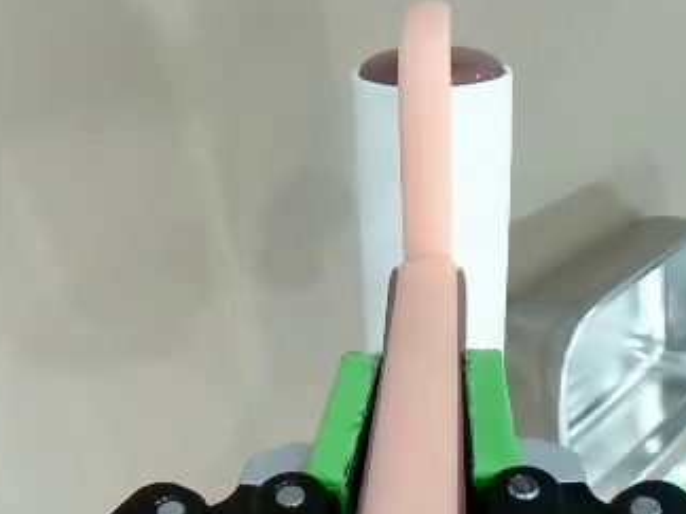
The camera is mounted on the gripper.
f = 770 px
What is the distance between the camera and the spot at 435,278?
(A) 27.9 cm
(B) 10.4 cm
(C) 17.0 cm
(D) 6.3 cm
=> (C)
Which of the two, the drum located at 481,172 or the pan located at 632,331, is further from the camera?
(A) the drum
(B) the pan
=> (B)
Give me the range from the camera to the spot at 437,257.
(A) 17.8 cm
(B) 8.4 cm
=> (A)
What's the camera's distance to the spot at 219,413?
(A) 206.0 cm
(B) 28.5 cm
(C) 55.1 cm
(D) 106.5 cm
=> (B)
